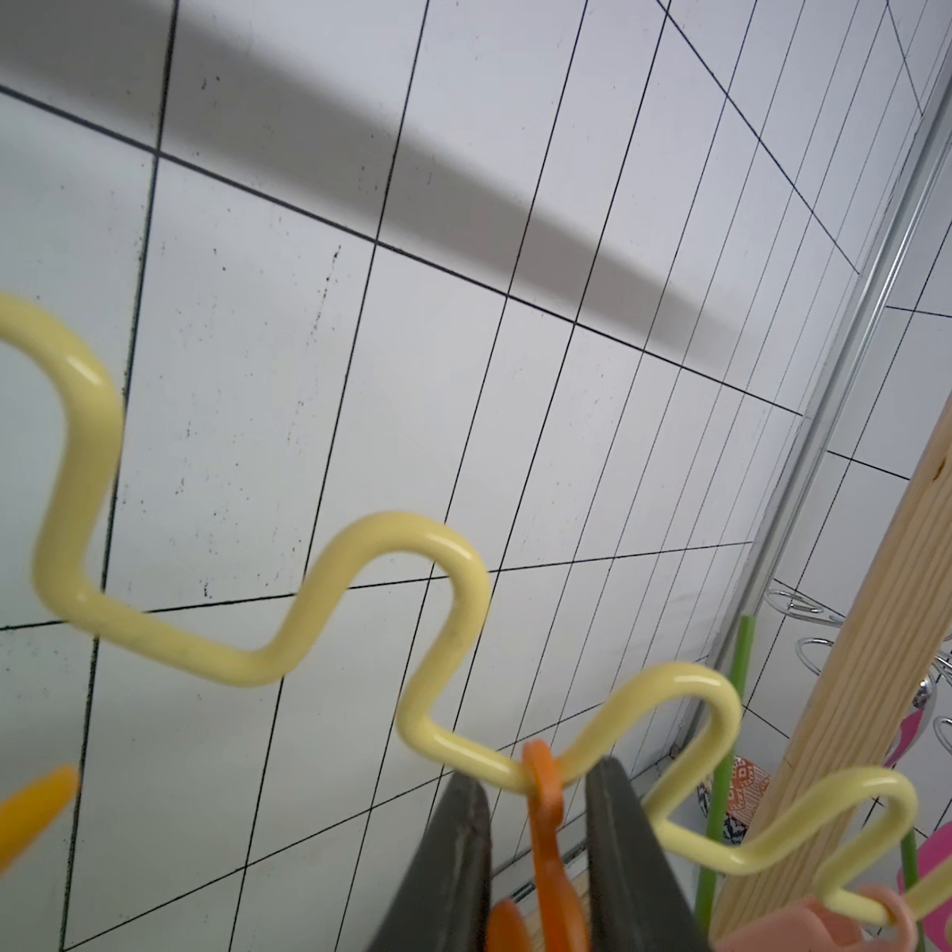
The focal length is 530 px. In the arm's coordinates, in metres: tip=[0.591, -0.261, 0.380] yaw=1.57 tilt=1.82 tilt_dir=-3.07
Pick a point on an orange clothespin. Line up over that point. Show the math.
Orange clothespin: pixel (549, 831)
Spot straight below the gripper: (526, 780)
Offset right in the image ~ 0.004 m
Offset up in the image ~ -0.010 m
Image right, in the arm's axes = (cos(yaw), sin(yaw)) = (cos(1.57), sin(1.57)) = (0.001, 1.000)
Image up, in the arm's axes = (-sin(yaw), cos(yaw)) = (-1.000, 0.001)
Move = offset right * image right + offset up * image up = 0.004 * (0.001, 1.000) + (-0.010) * (-1.000, 0.001) = (0.010, 0.004) m
Target = tip + move = (0.591, -0.261) + (0.010, 0.004) = (0.601, -0.257) m
Length of the move = sqrt(0.010**2 + 0.004**2) = 0.011 m
Lined up to begin with (within 0.02 m)? 0.011 < 0.02, so yes
